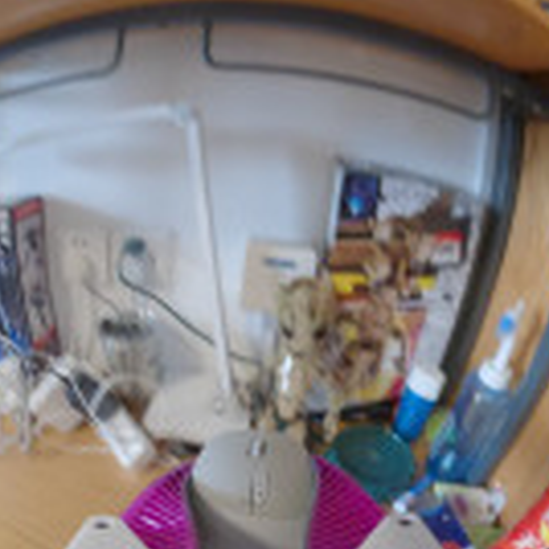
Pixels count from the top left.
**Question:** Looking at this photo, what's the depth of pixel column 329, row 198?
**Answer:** Maybe 53 centimetres.

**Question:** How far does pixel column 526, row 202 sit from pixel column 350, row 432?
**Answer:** Straight line: 46 centimetres.

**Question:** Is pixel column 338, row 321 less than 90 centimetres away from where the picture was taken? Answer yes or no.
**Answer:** yes

